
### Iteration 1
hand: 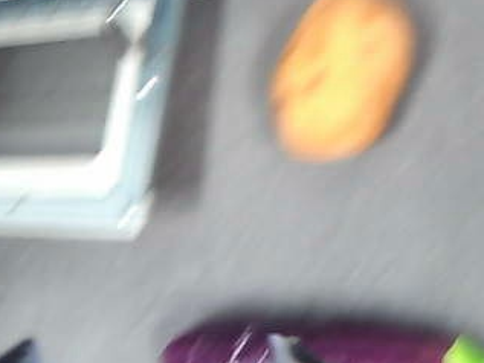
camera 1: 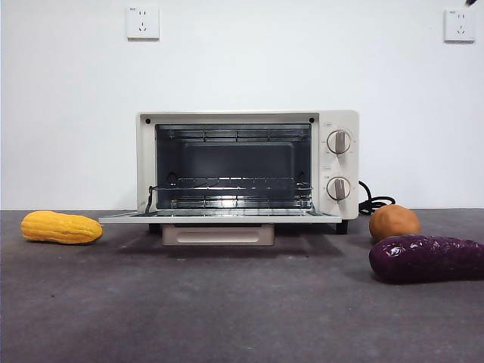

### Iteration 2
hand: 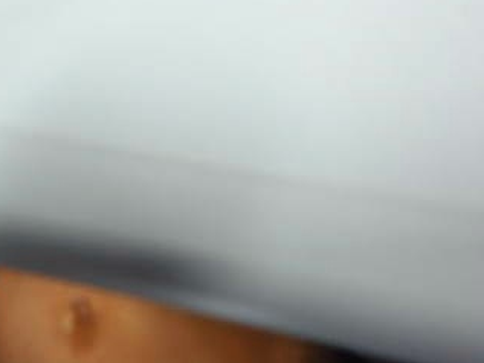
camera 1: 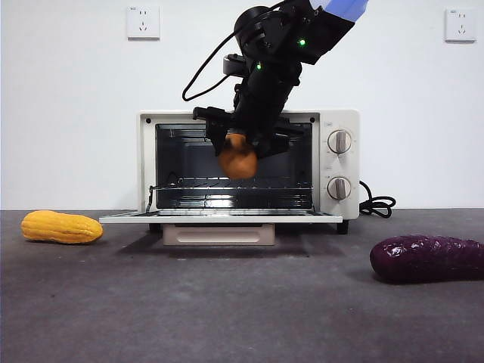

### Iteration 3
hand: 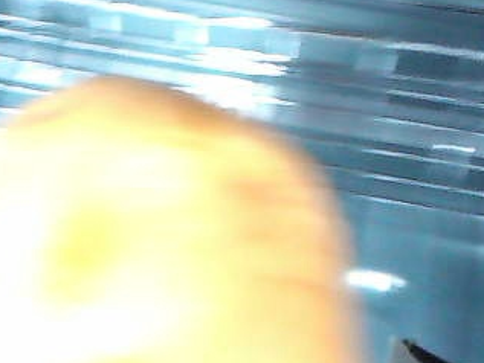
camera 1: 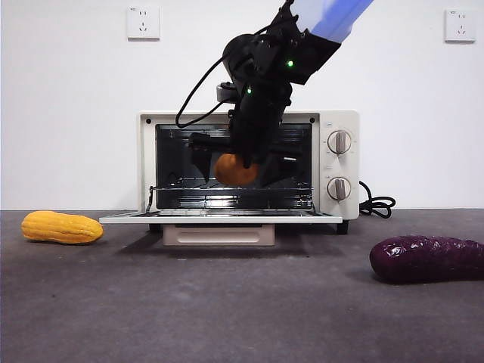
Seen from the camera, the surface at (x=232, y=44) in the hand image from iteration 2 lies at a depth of 7cm.
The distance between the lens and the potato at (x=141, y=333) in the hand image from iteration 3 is 8cm.
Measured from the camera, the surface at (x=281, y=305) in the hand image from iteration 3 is 9cm away.
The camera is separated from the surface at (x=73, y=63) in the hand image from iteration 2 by 7cm.
